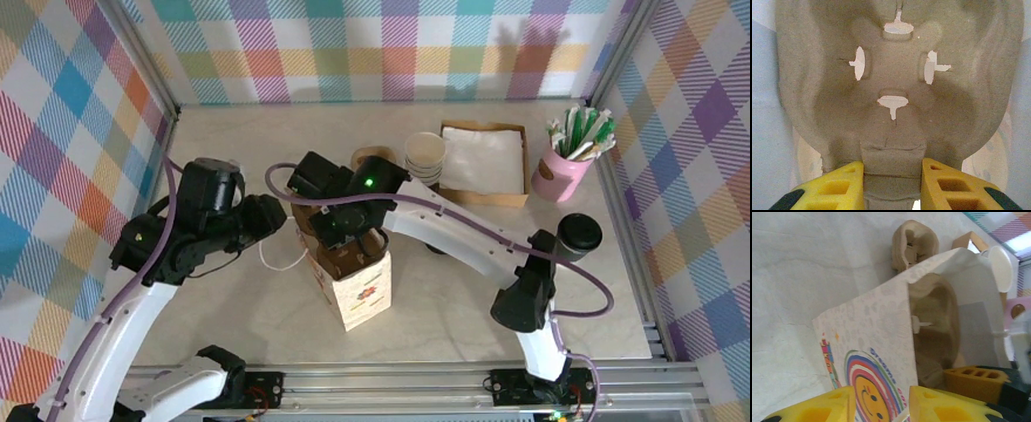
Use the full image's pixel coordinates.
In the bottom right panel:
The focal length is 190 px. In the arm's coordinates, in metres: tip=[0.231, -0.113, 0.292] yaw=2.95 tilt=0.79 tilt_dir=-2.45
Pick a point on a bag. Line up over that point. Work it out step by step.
Bag: at (933, 329)
Where the gripper would land: (795, 362)
Offset right in the image ≈ 0.112 m
Offset up in the image ≈ 0.044 m
Image right, in the arm's axes = (cos(yaw), sin(yaw)) = (cos(2.95), sin(2.95)) = (-0.982, 0.190)
Image up, in the arm's axes = (-sin(yaw), cos(yaw)) = (-0.190, -0.982)
Move = offset right · image right + offset up · image up = 0.112 · (-0.982, 0.190) + 0.044 · (-0.190, -0.982) = (-0.118, -0.022) m
Goal = tip + move = (0.231, -0.113) + (-0.118, -0.022) = (0.113, -0.135) m
Length of the move = √((-0.118)² + (-0.022)²) = 0.120 m
Lined up before moving (within 0.02 m)? 0.120 ≥ 0.02, so no
